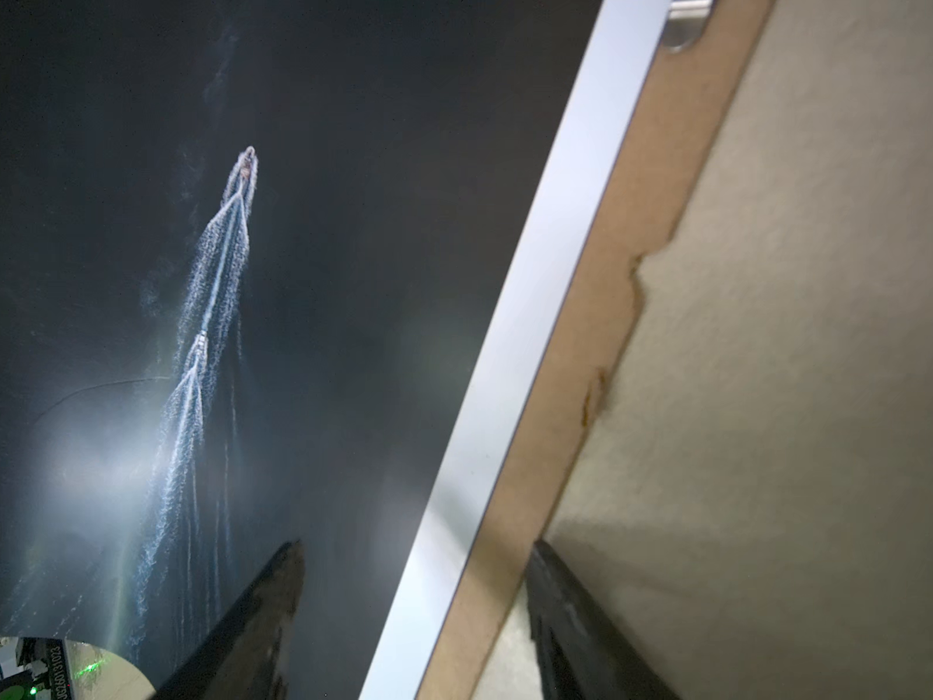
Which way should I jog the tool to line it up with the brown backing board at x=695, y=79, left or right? right
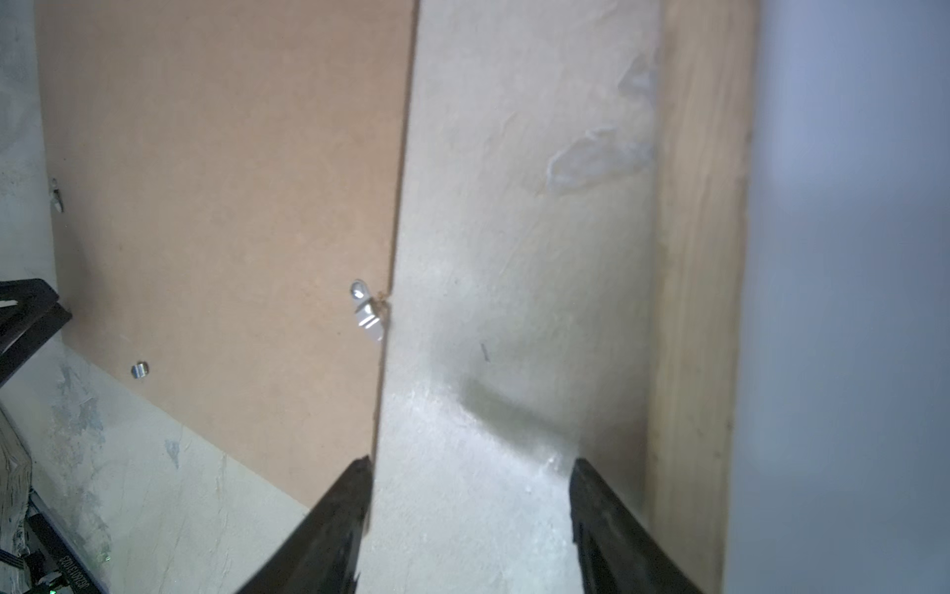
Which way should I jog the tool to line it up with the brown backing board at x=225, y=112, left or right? left
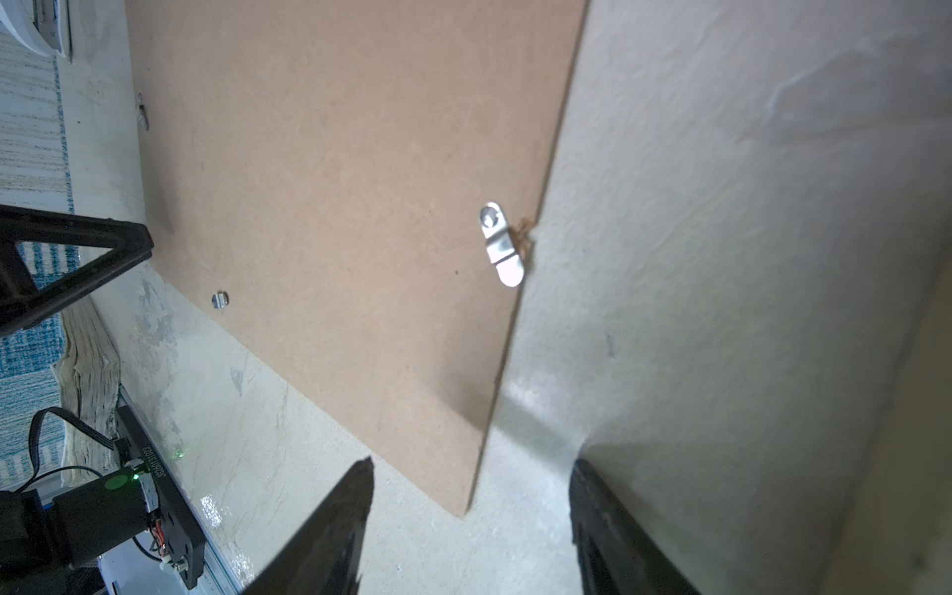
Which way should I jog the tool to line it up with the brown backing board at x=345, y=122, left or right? left
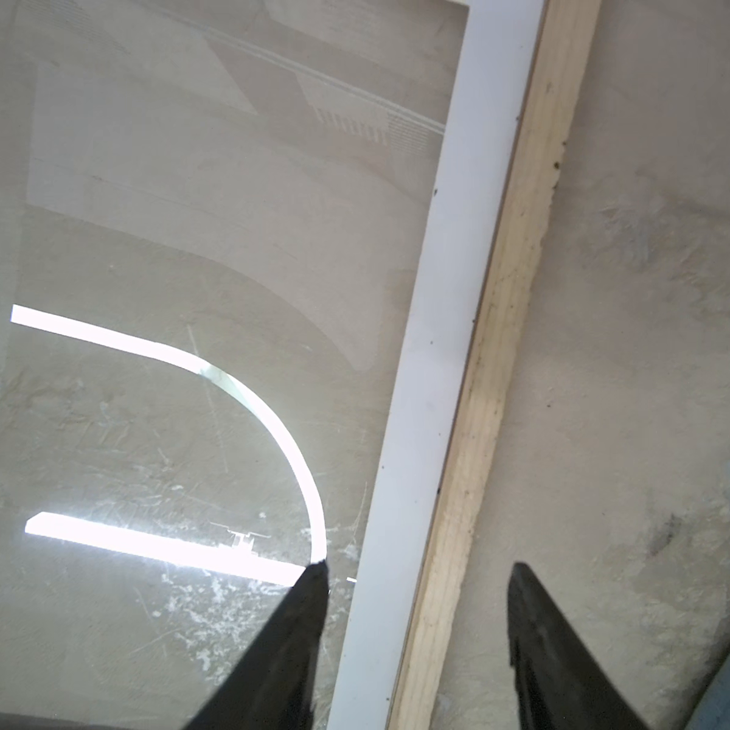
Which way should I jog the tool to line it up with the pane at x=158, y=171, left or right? left
